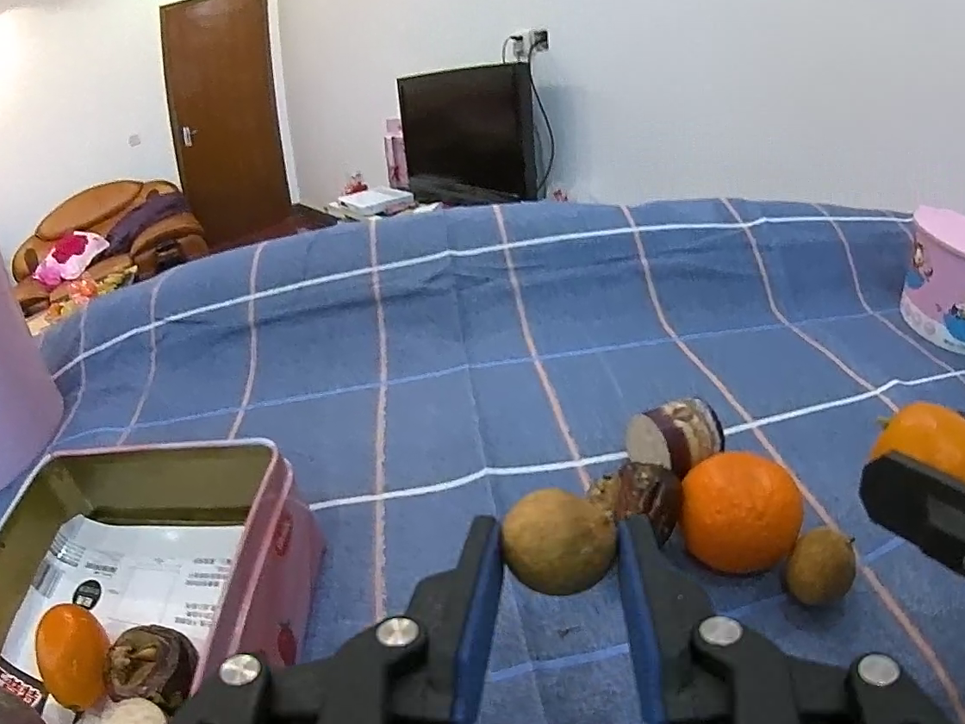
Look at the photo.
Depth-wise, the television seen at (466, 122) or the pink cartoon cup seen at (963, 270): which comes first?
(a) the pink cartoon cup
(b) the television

(a) the pink cartoon cup

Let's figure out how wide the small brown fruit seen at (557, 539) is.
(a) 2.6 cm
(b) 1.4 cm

(a) 2.6 cm

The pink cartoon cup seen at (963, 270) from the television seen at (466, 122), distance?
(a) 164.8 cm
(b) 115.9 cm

(a) 164.8 cm

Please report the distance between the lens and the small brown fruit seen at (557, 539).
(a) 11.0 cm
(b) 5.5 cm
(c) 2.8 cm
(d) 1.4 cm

(a) 11.0 cm

